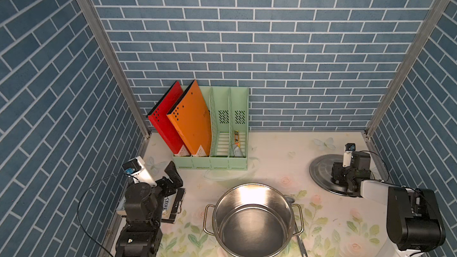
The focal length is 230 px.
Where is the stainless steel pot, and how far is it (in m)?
(253, 223), 0.926 m
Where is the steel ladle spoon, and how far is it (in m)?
(304, 253), 0.840 m
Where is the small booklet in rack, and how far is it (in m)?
(238, 152), 1.119 m
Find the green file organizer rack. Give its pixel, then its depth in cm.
(229, 138), 116.1 cm
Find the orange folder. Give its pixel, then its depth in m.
(191, 114), 0.917 m
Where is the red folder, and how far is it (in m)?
(158, 119), 0.888 m
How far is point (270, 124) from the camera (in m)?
1.23
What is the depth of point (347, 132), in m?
1.26
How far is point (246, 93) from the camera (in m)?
1.06
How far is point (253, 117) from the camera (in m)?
1.20
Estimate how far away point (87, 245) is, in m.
0.81
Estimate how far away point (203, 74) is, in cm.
101.4
